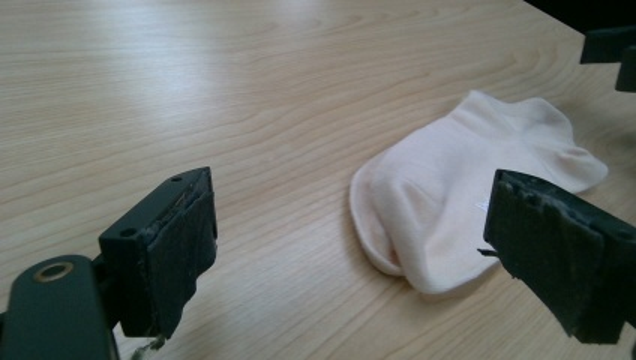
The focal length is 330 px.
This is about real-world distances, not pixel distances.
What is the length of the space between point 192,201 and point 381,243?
93 millimetres

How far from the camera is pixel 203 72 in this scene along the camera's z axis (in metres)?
0.201

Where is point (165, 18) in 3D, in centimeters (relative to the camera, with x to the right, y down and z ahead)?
(-10.9, -11.5, 23.0)

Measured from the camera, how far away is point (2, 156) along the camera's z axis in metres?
0.136

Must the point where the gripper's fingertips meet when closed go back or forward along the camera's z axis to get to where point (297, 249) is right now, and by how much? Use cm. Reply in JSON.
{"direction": "forward", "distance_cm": 2.8}

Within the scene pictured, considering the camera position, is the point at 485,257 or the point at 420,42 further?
the point at 420,42

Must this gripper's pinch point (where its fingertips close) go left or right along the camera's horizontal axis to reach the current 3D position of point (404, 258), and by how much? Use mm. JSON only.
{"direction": "right", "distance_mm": 26}

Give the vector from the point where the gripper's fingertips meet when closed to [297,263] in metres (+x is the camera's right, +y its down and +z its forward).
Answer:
(-0.018, 0.033, 0.024)

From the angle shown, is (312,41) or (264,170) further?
(312,41)

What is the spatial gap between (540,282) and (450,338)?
0.065 meters

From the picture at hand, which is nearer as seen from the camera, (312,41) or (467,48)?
(312,41)

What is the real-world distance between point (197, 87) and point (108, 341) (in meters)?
0.169

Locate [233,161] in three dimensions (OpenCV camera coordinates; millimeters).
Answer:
(-42, -9, 162)

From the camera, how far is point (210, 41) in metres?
0.225

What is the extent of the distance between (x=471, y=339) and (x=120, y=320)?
0.127 meters

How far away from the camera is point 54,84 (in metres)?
0.168

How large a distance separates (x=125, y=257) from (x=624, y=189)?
0.298 meters

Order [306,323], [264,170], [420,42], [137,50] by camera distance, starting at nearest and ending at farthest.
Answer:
[306,323] → [264,170] → [137,50] → [420,42]

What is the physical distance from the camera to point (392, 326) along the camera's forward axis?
0.127 meters

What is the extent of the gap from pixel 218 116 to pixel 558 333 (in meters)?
0.195

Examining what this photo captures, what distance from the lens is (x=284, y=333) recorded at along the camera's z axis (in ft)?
0.384

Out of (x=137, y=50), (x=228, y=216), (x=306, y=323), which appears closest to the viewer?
(x=306, y=323)

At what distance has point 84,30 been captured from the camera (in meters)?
0.201

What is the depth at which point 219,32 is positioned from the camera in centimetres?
23.5

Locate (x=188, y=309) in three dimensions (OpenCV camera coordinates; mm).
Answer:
(-46, 46, 115)

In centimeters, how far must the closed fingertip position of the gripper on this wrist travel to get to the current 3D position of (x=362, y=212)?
4.9

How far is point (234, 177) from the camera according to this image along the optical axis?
15.6cm
